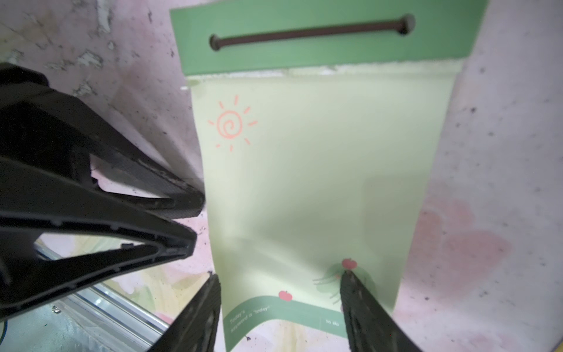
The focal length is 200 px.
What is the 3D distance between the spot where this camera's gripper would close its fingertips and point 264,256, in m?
0.015

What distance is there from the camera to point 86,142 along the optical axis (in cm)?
8.9

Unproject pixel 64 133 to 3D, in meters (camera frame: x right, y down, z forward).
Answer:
(-0.093, -0.016, 0.086)

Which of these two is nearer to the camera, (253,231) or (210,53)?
(210,53)

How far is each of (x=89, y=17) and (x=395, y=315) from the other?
207 millimetres

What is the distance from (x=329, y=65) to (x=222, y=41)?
0.035 meters

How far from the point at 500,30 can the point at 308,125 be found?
0.061 m

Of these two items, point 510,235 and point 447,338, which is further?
point 447,338

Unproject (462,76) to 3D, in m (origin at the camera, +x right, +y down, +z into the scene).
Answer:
(0.060, -0.029, 0.064)

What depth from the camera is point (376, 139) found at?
0.069 meters

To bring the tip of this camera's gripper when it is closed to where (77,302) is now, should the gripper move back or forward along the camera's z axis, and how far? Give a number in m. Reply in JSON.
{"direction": "forward", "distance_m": 0.115}

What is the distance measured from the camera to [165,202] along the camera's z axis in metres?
0.111

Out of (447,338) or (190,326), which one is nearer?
(190,326)

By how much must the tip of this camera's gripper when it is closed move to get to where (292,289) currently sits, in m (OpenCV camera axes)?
(0.007, 0.007, 0.008)

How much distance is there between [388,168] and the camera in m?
0.071

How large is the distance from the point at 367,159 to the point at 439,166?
3.0 centimetres

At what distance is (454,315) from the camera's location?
0.316ft

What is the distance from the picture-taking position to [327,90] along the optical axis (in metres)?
0.065

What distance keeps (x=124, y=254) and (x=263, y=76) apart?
0.300ft

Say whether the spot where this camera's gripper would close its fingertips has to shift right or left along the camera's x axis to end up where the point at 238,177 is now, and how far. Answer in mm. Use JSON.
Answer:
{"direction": "left", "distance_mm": 18}

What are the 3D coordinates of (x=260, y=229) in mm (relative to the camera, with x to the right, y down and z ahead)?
(-9, 25, 94)

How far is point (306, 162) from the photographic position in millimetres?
77

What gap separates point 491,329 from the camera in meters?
0.094

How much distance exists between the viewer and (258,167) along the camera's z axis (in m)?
0.083
